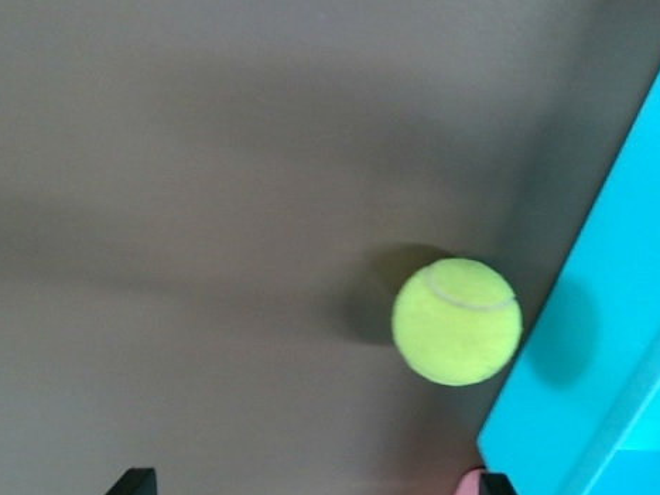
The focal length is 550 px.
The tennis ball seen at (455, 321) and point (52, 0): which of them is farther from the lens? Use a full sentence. Between the tennis ball seen at (455, 321) and point (52, 0), the object deeper in the scene is the tennis ball seen at (455, 321).
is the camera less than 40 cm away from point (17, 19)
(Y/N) Y.
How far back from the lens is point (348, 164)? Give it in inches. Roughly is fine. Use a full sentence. The depth of point (348, 164) is 11 in.
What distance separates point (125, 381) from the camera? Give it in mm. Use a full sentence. The z-distance from the camera to point (125, 381) is 308 mm.
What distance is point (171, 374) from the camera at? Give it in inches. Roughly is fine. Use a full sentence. The z-distance from the camera to point (171, 374) is 12 in.
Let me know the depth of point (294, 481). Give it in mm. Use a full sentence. The camera sees point (294, 481) at a depth of 364 mm.
